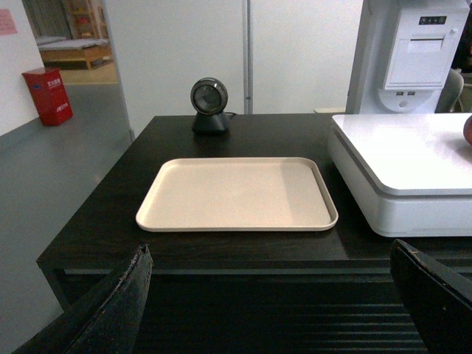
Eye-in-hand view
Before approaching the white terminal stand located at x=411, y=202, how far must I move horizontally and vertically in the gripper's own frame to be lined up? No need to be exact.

Right 8in; down 5in.

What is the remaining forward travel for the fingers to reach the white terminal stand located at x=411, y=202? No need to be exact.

9in.

